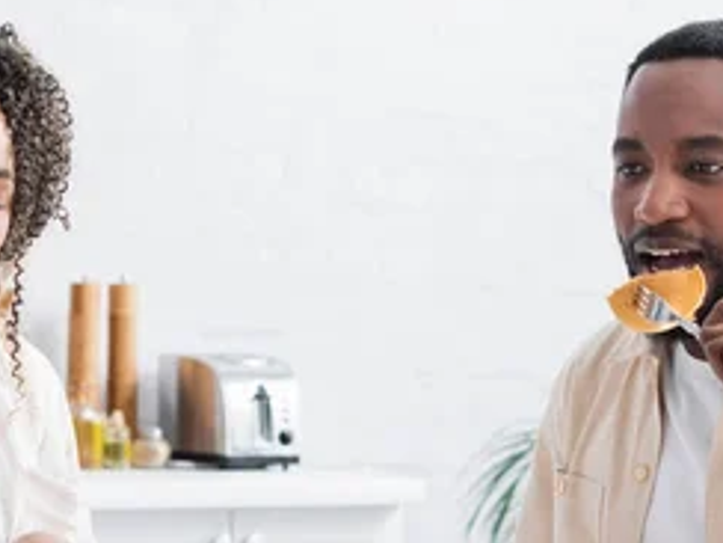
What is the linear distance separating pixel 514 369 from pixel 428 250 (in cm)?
32

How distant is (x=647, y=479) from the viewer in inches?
95.0

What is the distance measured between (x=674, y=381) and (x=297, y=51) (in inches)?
82.6

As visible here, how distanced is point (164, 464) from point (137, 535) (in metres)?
0.29

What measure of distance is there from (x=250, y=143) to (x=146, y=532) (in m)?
0.94

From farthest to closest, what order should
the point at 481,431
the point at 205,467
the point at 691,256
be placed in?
the point at 481,431, the point at 205,467, the point at 691,256

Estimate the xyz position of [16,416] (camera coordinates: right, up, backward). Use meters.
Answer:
(-0.36, -0.15, -2.48)

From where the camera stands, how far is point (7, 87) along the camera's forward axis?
8.12ft

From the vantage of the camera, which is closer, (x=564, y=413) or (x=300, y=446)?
(x=564, y=413)

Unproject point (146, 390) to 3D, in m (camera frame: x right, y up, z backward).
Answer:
(-0.39, -0.21, -4.22)

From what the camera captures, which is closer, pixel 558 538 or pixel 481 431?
pixel 558 538

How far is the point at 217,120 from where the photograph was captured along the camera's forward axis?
4.36m

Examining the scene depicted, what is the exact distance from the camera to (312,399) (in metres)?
4.51

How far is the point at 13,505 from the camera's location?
7.98 ft

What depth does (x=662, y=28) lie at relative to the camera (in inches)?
196

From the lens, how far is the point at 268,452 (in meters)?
4.03

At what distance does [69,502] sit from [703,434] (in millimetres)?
672

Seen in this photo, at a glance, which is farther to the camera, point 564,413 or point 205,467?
point 205,467

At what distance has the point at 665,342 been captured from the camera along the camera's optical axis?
252 cm

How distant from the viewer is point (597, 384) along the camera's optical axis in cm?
253

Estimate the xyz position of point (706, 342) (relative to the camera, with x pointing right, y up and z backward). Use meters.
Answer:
(0.30, -0.06, -2.06)

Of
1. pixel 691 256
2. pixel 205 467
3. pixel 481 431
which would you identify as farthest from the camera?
pixel 481 431

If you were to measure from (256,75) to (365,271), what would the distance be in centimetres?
44
